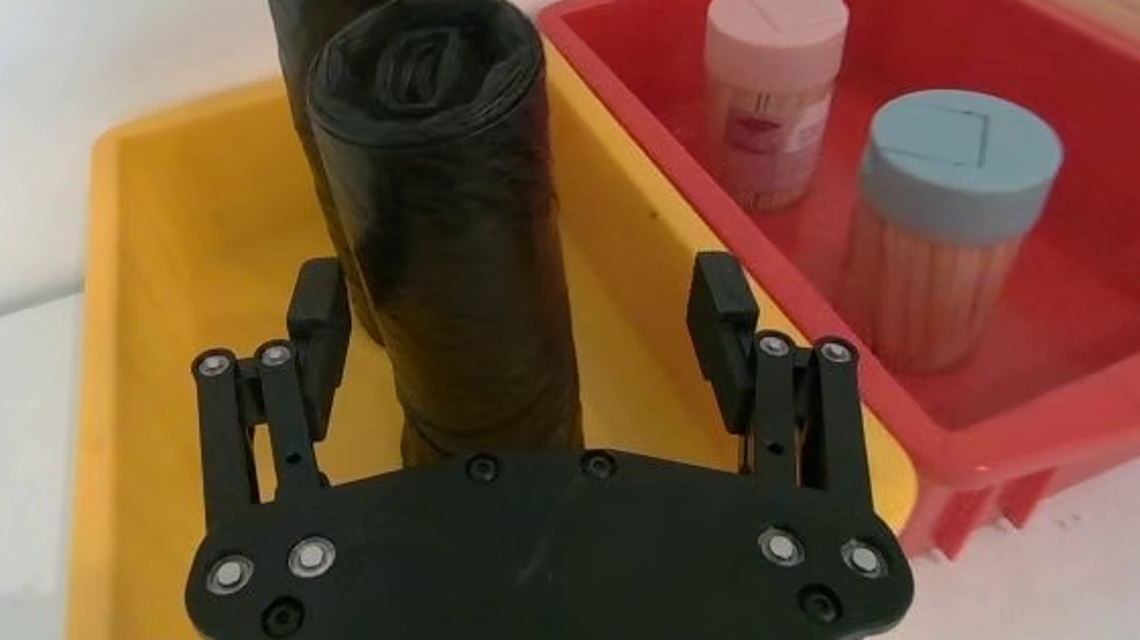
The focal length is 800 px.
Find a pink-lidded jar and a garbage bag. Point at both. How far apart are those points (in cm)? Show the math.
Pink-lidded jar: at (775, 33), depth ≈ 29.4 cm
Garbage bag: at (427, 94), depth ≈ 13.6 cm
Offset in the image plane ≈ 12.3 cm
Depth offset = 29.4 - 13.6 = 15.8 cm
Straight-line distance = √(offset in the image plane² + depth offset²) = √(12.3² + 15.8²) = 20.0 cm
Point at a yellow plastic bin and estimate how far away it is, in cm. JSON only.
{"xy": [206, 220], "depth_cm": 34.0}
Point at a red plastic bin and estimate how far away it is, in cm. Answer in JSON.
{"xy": [1047, 405], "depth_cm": 18.8}
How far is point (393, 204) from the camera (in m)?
0.136
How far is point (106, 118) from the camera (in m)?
0.319
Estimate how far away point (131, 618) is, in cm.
17.8
